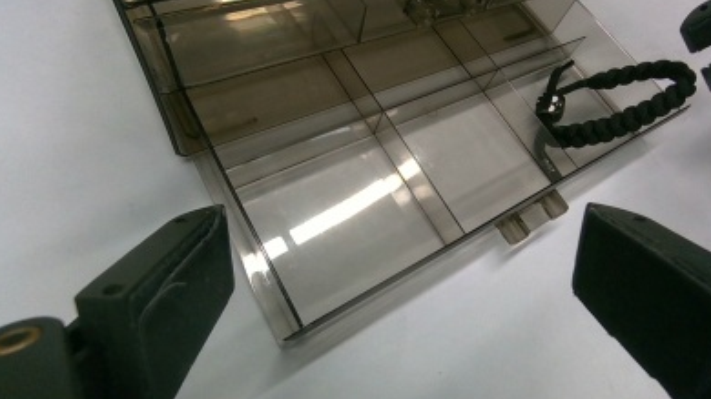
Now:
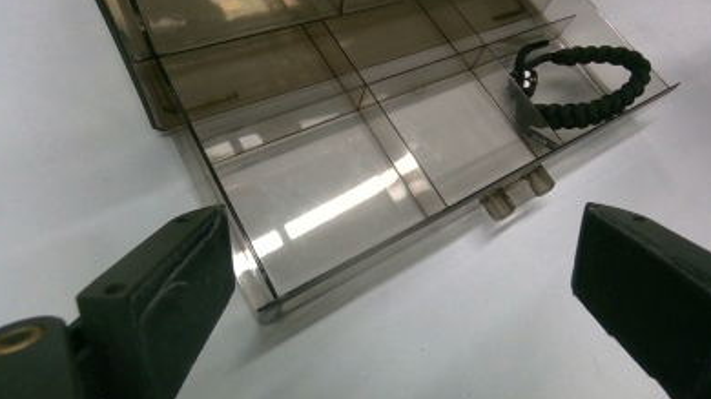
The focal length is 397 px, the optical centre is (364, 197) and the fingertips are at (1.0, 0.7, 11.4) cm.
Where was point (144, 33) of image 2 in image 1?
[173, 69]
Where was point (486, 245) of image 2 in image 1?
[501, 268]
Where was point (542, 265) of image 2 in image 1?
[555, 286]
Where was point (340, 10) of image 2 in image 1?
[358, 39]
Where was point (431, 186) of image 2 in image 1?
[446, 209]
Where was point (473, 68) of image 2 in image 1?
[485, 90]
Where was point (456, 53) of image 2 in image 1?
[470, 76]
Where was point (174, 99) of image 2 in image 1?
[196, 125]
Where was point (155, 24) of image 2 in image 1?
[184, 60]
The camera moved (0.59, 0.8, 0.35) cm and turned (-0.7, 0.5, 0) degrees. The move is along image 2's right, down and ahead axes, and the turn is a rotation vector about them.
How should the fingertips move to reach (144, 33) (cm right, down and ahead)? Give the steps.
Match in image 1: (173, 69)
Lens distortion: small
With the camera's turn undone = (173, 69) rotated by (0.7, -0.5, 0) degrees = (168, 63)
Disparity in y = 63 − 33 = 30 px
Pixels from centre = 63 − 197 = -134 px
Depth = (focal length × move down − pixels from centre × move ahead) / disparity = (397 × 0.8 − (-134) × 0.35) / 30 = (317.6 − (-46.9)) / 30 = 364.5 / 30 = 12.2 cm
Right of the camera = (x − centre x) × depth / focal length = (144 − 364) × 12.2 / 397 = -6.8 cm
Down from the camera = (y − centre y) × depth / focal length = (33 − 197) × 12.2 / 397 = -5.0 cm
Offset = (right, down, depth) − fingertips = (-6.8, -5.0, 12.2) − (1.0, 0.7, 11.4) = (-7.8, -5.7, 0.8) cm
Would closing now pinch that exact spot? no
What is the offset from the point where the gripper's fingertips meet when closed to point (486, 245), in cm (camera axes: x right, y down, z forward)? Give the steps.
Match in image 1: (501, 268)
Lens distortion: small
With the camera's turn undone = (501, 268) rotated by (0.7, -0.5, 0) degrees = (497, 263)
Disparity in y = 263 − 245 = 18 px
Pixels from centre = 263 − 197 = 66 px
Depth = (focal length × move down − pixels from centre × move ahead) / disparity = (397 × 0.8 − 66 × 0.35) / 18 = (317.6 − 23.1) / 18 = 294.5 / 18 = 16.4 cm
Right of the camera = (x − centre x) × depth / focal length = (486 − 364) × 16.4 / 397 = 5.0 cm
Down from the camera = (y − centre y) × depth / focal length = (245 − 197) × 16.4 / 397 = 2.0 cm
Offset = (right, down, depth) − fingertips = (5.0, 2.0, 16.4) − (1.0, 0.7, 11.4) = (4.0, 1.3, 5.0) cm
Would closing now pinch that exact spot? no
